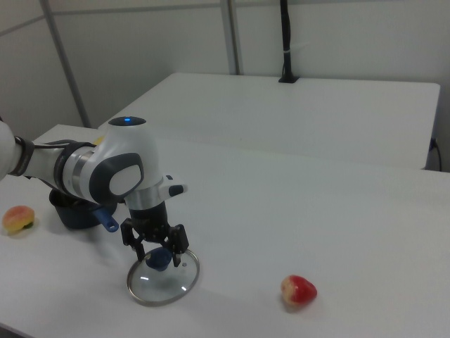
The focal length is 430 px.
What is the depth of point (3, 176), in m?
0.58
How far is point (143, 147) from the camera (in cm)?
78.8
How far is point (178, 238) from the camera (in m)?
0.89
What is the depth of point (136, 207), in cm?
84.1
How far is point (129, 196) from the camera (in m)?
0.83
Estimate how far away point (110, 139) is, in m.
0.76
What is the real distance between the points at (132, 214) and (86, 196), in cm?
14.4
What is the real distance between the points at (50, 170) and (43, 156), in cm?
3.0
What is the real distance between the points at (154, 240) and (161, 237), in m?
0.02
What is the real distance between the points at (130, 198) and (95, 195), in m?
0.11
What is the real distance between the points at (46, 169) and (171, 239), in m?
0.30
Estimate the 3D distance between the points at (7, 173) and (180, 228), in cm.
39.1
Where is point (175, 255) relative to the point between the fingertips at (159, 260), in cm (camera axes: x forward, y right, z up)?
-3.8, 3.9, 2.0
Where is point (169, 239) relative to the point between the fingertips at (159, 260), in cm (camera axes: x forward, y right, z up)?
-3.6, 2.5, 5.4
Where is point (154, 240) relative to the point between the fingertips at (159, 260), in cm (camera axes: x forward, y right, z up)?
-4.5, -0.5, 5.4
